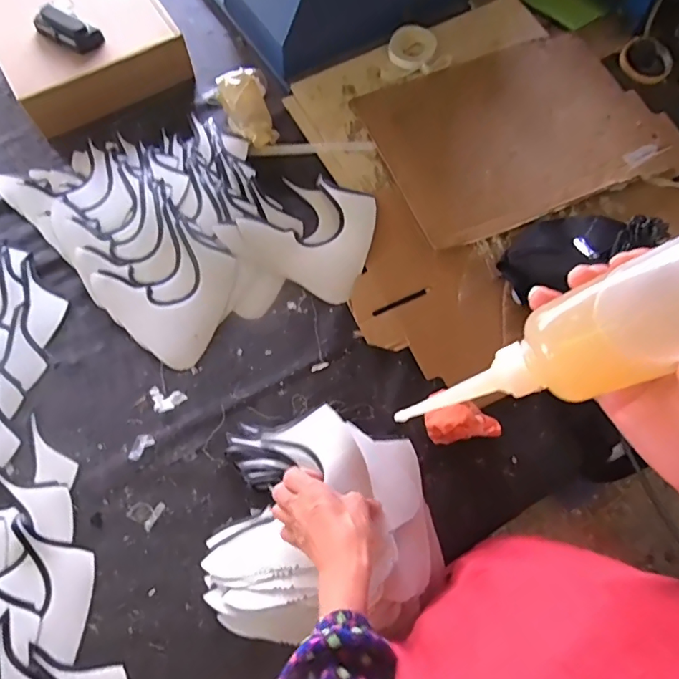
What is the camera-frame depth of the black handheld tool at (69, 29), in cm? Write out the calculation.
Edges: (37, 14), (101, 46)
True span parallel to the image plane ~ 11.1 cm
Span in the image = sqrt((101 - 37)**2 + (46 - 14)**2) = 72 px
Focal length ~ 500 px
Depth = focal length * true span / span in the image = 500 * 11.1 / 72 = 77.1 cm
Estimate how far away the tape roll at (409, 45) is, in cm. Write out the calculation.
Edges: (387, 47), (437, 47)
True span parallel to the image plane ~ 8.2 cm
Span in the image = 437 - 387 = 50 px
Depth = focal length * true span / span in the image = 500 * 8.2 / 50 = 82.0 cm
